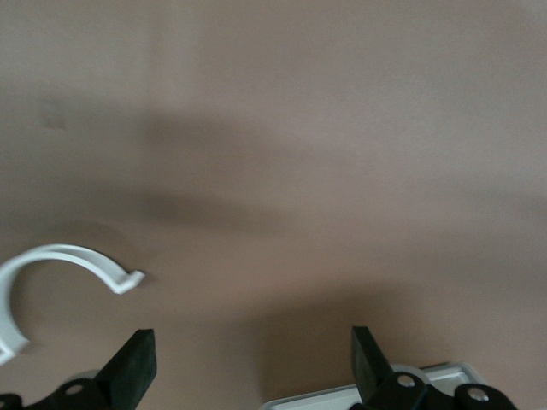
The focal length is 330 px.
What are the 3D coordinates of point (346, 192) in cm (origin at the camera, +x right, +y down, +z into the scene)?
(8.0, -1.8, 37.6)

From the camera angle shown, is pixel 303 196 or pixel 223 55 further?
pixel 303 196

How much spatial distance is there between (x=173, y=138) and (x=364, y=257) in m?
0.258

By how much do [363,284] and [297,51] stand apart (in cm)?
27.6

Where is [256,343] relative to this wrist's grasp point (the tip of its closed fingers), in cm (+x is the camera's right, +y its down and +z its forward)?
(-1.5, 11.1, 25.8)

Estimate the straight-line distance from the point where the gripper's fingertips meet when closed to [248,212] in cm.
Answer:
22.1

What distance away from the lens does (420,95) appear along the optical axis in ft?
1.155

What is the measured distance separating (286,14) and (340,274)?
0.956 feet

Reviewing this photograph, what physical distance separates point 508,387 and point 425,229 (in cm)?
27.7

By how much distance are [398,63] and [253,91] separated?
15.4 cm

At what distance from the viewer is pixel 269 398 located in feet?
1.463

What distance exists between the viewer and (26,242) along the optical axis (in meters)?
0.373

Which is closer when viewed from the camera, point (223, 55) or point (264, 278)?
point (223, 55)

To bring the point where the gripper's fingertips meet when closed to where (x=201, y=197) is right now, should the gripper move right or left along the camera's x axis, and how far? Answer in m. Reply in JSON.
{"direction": "left", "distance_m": 0.073}

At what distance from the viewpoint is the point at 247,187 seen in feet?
1.209

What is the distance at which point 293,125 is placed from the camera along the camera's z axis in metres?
0.354

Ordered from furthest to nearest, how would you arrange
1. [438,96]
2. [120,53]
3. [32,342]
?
[32,342]
[438,96]
[120,53]

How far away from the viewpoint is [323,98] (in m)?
0.348

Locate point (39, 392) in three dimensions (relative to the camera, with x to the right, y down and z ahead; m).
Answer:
(-0.306, 0.238, 0.425)

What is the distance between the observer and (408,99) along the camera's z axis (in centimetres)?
35.3

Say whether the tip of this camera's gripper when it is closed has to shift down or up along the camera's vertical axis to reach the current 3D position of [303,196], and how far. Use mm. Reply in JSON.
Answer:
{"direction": "up", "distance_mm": 77}

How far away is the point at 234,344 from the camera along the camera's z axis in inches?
16.57

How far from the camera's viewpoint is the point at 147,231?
14.80 inches

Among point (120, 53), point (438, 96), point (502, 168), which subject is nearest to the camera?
point (120, 53)

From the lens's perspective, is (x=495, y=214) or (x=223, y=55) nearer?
(x=223, y=55)

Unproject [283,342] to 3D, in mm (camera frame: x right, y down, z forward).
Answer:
(9, 171, 423)

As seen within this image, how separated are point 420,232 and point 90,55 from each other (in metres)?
0.406
